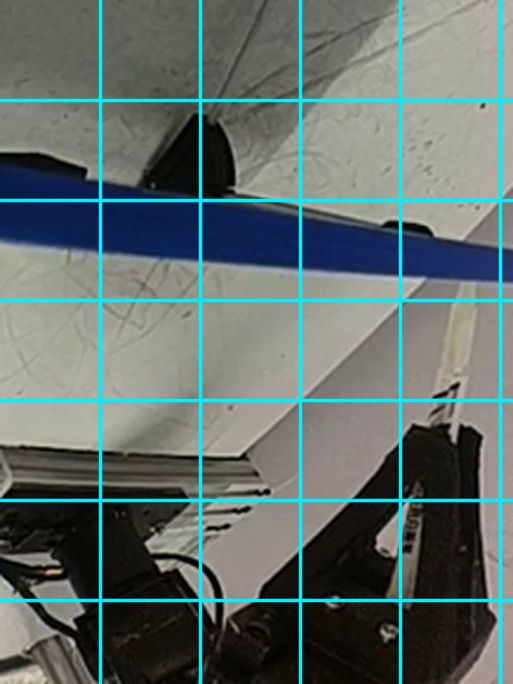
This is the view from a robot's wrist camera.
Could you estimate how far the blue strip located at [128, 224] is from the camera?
69 mm
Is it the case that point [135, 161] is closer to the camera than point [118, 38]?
Nope
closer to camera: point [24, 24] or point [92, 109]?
Point [24, 24]
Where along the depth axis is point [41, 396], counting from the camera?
460 mm
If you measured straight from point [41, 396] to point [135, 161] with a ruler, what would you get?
173 mm
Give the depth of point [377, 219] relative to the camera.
522 mm
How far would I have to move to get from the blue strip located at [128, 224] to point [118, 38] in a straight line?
252 mm
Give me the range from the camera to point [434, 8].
389 mm
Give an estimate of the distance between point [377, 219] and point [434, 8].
163 mm
